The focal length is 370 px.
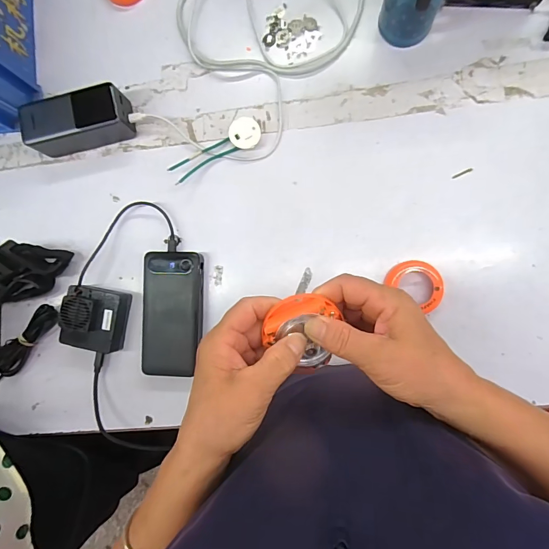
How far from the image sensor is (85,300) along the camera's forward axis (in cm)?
45.5

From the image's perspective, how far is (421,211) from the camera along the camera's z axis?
0.460m

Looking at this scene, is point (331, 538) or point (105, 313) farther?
point (105, 313)

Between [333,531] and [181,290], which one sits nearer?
[333,531]

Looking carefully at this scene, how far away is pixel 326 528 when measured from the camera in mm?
204

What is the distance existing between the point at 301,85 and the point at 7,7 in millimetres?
407

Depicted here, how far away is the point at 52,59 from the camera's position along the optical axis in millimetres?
528

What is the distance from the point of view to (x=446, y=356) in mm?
245

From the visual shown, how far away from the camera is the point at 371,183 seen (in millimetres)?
461

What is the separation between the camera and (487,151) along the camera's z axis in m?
0.448

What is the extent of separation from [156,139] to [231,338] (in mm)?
353

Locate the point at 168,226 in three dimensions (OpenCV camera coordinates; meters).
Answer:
(-0.142, -0.064, 0.492)

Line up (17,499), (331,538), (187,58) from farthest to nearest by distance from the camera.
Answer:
(187,58) > (17,499) > (331,538)

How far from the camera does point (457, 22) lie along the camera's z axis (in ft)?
1.525

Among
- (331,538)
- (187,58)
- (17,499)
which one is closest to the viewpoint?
(331,538)

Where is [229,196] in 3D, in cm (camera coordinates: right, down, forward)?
(-6.0, -10.3, 48.3)

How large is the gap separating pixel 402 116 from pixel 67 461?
617 millimetres

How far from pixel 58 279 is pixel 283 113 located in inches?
15.03

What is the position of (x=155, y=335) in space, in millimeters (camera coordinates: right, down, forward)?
(-150, 77, 464)

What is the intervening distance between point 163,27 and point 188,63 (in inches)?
2.48

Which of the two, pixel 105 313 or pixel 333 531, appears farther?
pixel 105 313

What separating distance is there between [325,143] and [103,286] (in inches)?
13.86

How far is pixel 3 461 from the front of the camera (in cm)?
43.3
